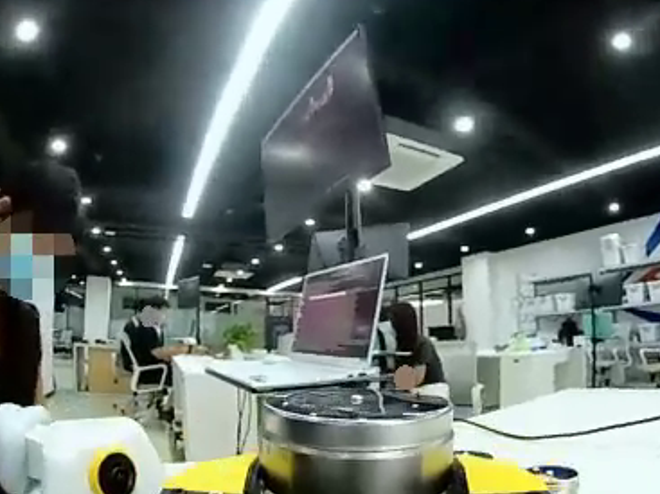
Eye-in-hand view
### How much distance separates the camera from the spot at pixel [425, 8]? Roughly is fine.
approximately 204 cm

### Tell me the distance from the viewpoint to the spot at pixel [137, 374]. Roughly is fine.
approximately 297 cm

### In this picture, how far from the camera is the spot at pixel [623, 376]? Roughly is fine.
approximately 333 cm

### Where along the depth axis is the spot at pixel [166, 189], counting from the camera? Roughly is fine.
approximately 453 cm

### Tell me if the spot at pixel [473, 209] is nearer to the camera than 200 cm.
nope

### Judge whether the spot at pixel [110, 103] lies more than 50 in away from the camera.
yep

